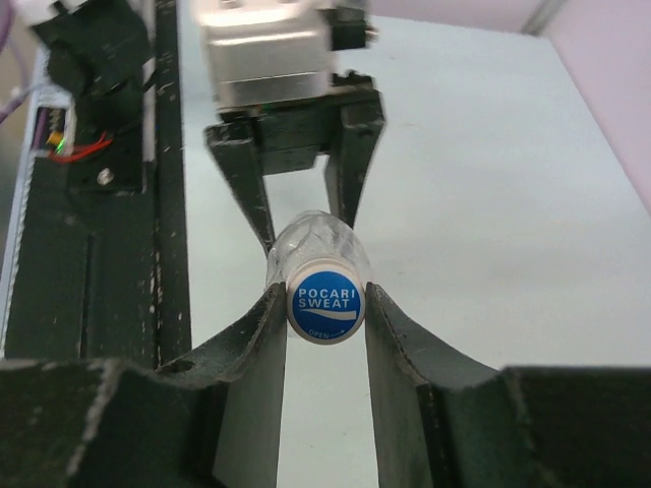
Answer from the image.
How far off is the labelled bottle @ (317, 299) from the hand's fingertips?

11 mm

